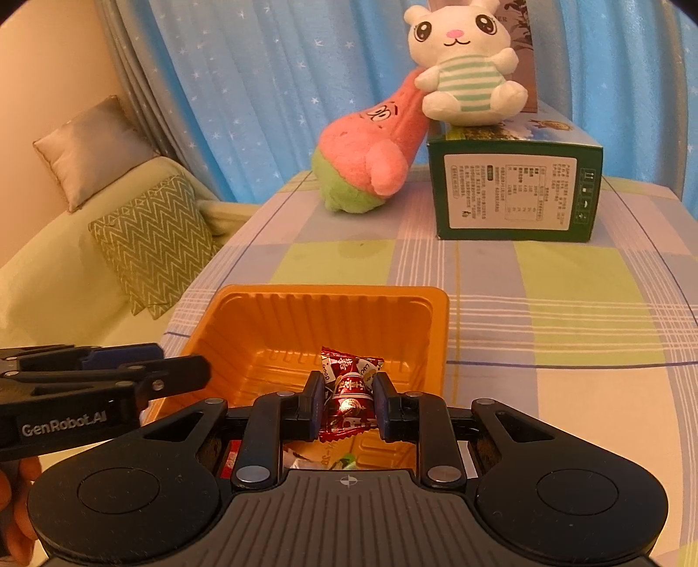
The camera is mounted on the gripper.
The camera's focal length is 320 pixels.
Could you estimate how far the spot at (251,333) is from the camera? about 12.4 inches
Distance of the spot at (268,44) from the lens? about 26.1 inches
Based on this photo, what's the distance between the spot at (425,268) and the spot at (495,288)? about 3.2 inches
quick check: the spot at (425,268) or the spot at (419,172) closer to cam? the spot at (425,268)
What's the depth of the spot at (495,288) in this frame? about 12.3 inches
Give the depth of the spot at (132,342) relative to the camera. about 36.3 inches
the camera and the spot at (351,34) more than 9.8 inches apart? yes
